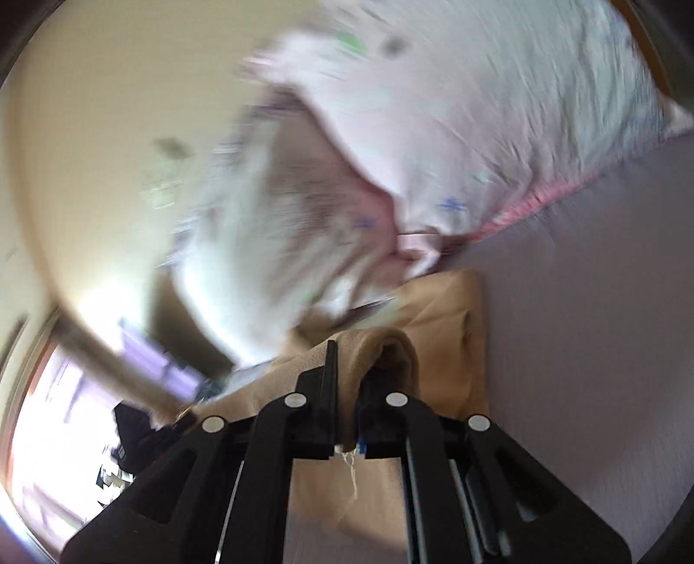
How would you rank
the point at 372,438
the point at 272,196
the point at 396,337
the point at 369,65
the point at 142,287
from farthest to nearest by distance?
the point at 142,287 > the point at 272,196 > the point at 369,65 > the point at 396,337 > the point at 372,438

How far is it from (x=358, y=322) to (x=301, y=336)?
0.352ft

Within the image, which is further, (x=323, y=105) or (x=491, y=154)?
(x=323, y=105)

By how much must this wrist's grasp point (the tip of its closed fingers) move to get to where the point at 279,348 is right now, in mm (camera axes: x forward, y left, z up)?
(352, 125, -88)

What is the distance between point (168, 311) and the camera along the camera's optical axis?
2.918 feet

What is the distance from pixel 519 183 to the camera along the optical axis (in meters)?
0.217

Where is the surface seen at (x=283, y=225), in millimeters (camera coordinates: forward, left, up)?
(355, 84, 78)

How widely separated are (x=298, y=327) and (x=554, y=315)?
0.369 metres

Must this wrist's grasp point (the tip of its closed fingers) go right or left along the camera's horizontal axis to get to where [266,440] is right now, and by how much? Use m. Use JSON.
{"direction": "left", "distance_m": 0.022}

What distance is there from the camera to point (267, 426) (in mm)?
64

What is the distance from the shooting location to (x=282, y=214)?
0.348 metres

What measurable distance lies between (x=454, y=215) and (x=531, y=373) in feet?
0.607

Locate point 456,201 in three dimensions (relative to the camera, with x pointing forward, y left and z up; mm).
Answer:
(259, -119, 87)

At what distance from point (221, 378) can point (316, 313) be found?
3.051 ft

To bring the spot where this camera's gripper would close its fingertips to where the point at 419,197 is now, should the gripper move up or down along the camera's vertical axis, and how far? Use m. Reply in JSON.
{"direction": "up", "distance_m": 0.129}

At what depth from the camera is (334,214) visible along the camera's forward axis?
1.133 ft

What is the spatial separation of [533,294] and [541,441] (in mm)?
140

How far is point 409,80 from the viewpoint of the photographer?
0.188 meters

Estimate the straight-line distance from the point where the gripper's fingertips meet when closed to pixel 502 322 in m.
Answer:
0.184

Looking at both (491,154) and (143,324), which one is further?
(143,324)

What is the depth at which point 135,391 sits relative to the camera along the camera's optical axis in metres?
2.423

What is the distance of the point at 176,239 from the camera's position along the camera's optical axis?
559mm

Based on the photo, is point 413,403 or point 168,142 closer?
point 413,403

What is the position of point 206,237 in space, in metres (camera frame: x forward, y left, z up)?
(0.410, 0.237, 0.077)

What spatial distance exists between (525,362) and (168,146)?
70.7cm

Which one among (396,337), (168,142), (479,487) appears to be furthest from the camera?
(168,142)

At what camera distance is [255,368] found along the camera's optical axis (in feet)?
2.031
